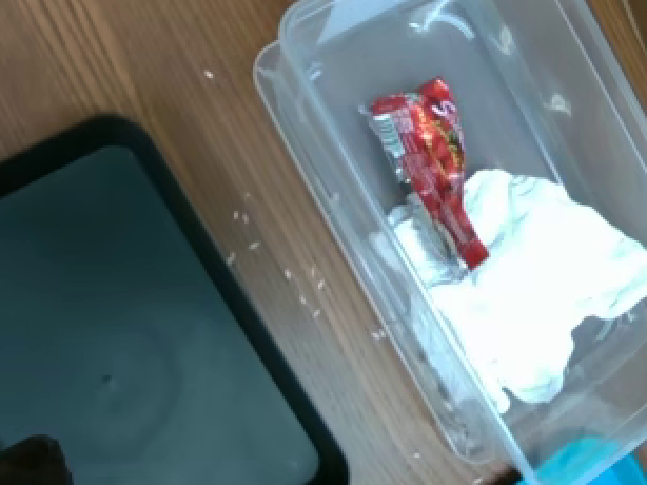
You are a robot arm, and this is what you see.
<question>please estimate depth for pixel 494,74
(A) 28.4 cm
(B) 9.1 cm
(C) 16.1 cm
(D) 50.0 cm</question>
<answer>D</answer>
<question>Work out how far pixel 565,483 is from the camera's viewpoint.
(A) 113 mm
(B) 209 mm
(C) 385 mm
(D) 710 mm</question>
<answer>C</answer>
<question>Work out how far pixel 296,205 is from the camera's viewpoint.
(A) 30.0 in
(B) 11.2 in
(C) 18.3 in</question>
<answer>C</answer>
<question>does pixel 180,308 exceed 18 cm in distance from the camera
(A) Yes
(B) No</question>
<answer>A</answer>
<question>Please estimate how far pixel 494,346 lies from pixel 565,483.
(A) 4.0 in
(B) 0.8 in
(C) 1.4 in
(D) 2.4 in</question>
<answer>A</answer>
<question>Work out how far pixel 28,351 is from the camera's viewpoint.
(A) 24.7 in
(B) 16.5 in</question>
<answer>B</answer>
